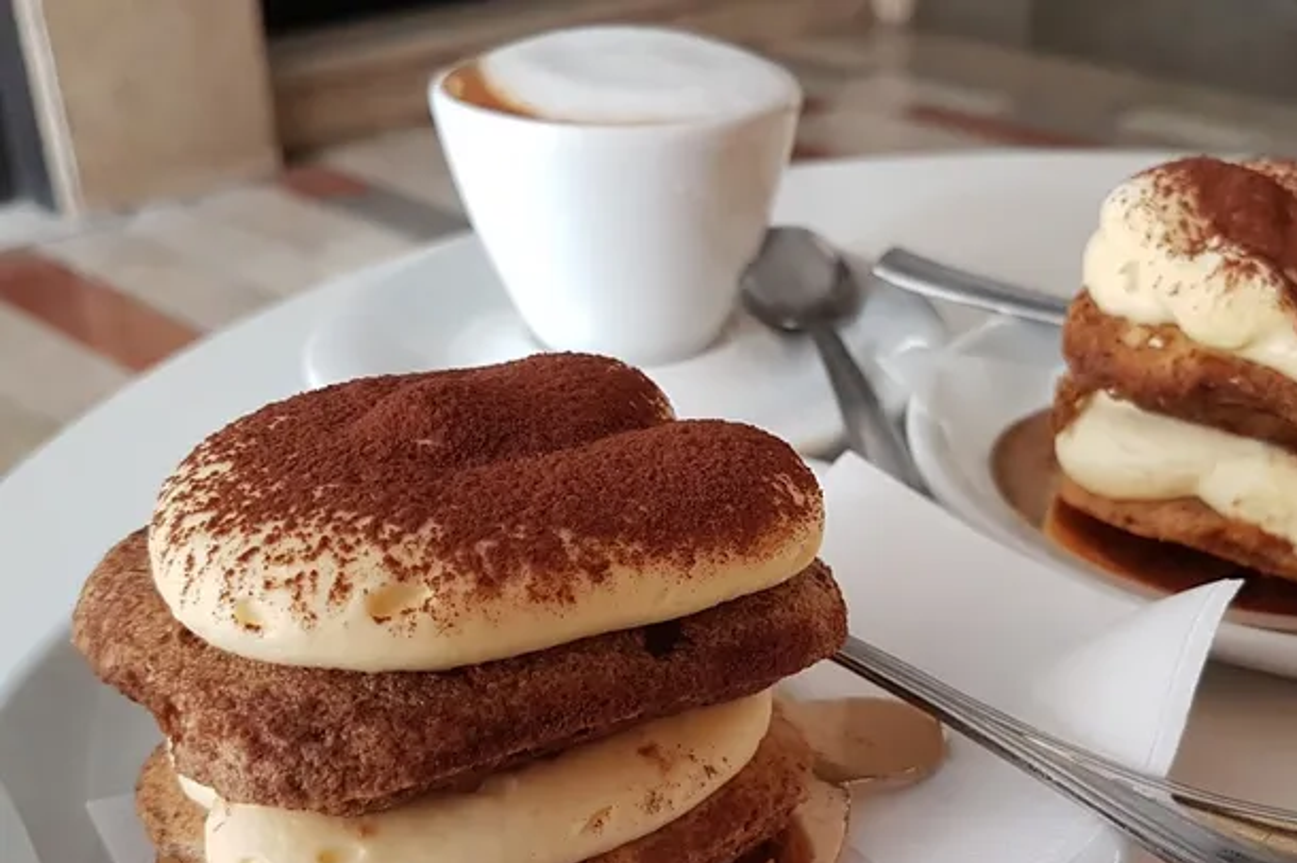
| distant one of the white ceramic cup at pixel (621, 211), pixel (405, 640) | the white ceramic cup at pixel (621, 211) |
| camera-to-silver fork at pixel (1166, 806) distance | 27.9 centimetres |
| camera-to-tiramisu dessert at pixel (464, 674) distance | 26.2 centimetres |
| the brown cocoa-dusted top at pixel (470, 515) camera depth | 26.5 centimetres |
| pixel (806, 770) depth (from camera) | 29.9 centimetres |
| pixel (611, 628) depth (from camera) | 26.6 centimetres |
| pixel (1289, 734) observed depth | 33.1 centimetres |
